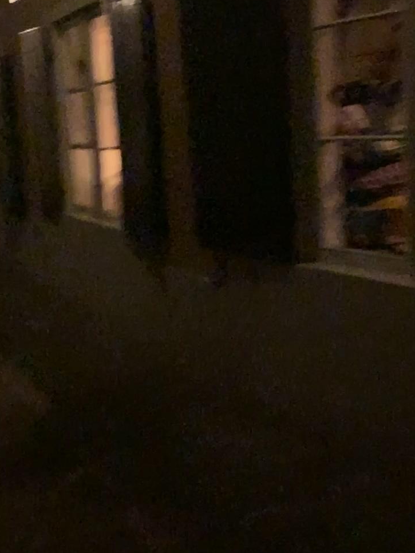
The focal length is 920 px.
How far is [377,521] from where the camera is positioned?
328 centimetres

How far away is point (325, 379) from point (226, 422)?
0.67m

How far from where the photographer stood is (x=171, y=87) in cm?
465

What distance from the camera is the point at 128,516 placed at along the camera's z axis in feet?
11.5

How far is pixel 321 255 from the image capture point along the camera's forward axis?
13.1 feet

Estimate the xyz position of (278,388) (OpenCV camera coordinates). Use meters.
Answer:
(0.32, 0.50, 4.17)

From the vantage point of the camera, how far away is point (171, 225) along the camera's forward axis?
16.1 feet

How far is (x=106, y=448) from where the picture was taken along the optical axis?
4223mm

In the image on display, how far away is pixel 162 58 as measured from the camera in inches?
185

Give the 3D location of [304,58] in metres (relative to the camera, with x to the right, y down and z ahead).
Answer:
(0.41, -0.93, 3.84)

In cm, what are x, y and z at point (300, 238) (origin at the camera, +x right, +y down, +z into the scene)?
(41, -17, 403)

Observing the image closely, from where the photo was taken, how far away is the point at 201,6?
4.19 m

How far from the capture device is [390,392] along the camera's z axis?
141 inches
